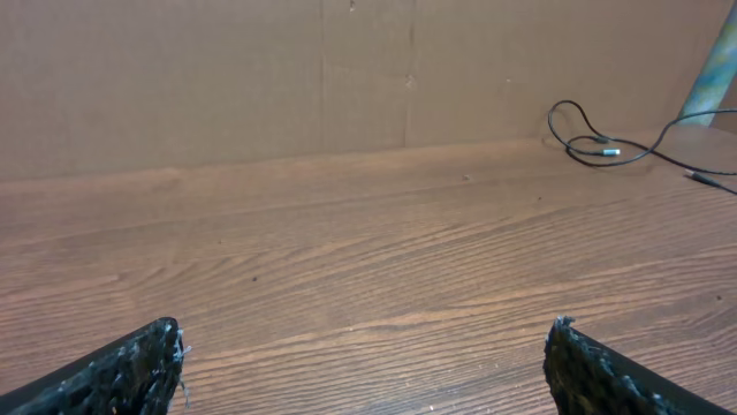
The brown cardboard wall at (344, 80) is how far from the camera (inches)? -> 23.3
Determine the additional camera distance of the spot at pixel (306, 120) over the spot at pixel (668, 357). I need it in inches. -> 12.1
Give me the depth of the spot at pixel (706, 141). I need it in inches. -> 30.0
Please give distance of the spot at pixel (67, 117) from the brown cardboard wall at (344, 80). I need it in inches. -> 15.3
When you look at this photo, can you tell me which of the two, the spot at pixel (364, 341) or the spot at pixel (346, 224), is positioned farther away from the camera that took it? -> spot at pixel (346, 224)
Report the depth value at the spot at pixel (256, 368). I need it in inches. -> 10.9
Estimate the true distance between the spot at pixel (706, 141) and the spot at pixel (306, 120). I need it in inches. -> 31.8
